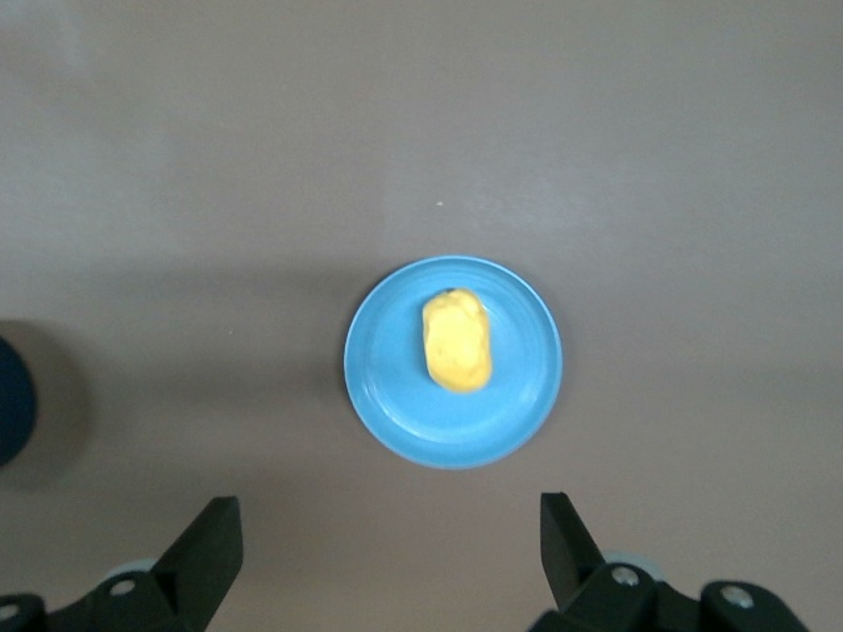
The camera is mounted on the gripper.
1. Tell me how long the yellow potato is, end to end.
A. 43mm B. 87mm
B.
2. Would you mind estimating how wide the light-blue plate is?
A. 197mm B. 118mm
A.
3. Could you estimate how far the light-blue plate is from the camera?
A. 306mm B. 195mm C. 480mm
C.
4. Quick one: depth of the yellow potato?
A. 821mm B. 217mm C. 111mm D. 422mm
D.
